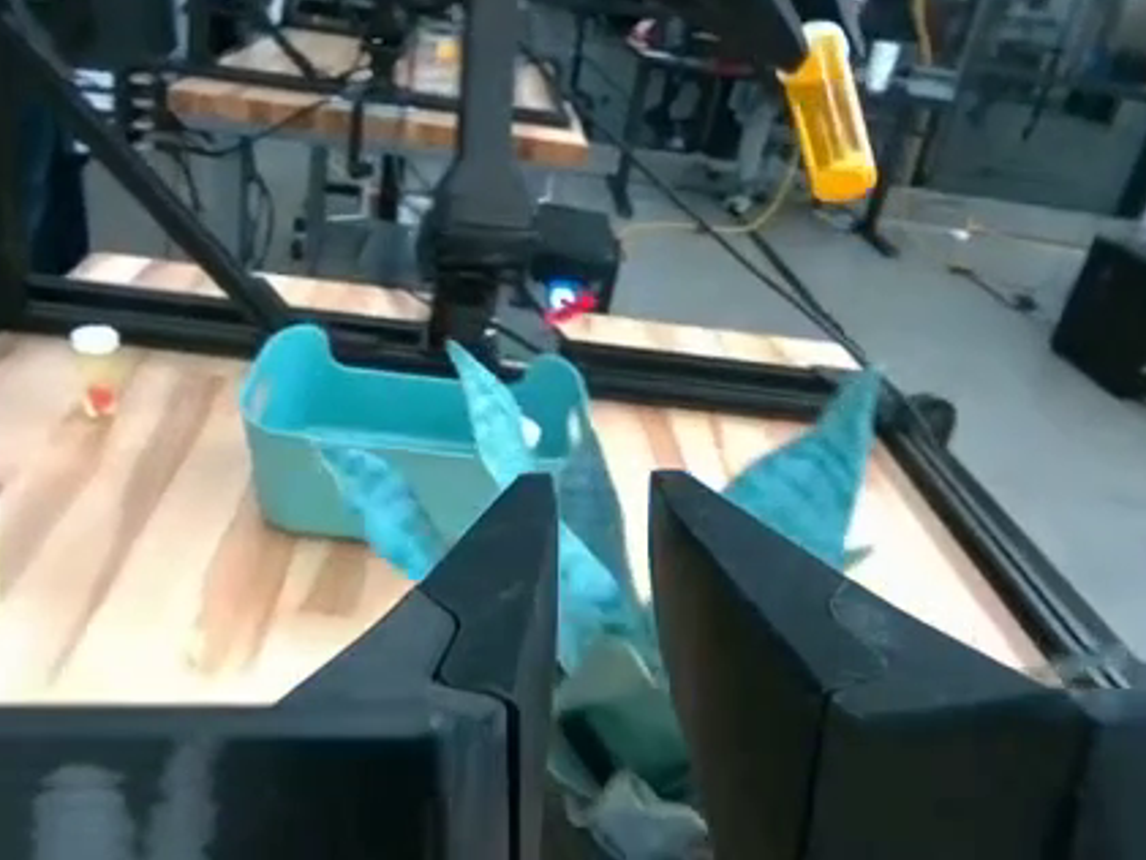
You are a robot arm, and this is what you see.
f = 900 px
- With the teal bin seen at column 317, row 401 as the reference, is the yellow bottle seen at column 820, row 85 to its left or right in the image?
- Right.
- When the yellow bottle is moved to the teal bin seen at column 317, row 401, is the motion up or down in the image?
- Down.
- is the yellow bottle farther from the camera than the teal bin seen at column 317, row 401 or closer? one word please
- Closer.
- Assess: is the yellow bottle narrow enough for a finger spread of 59 millimeters? (Y/N)
- Y.
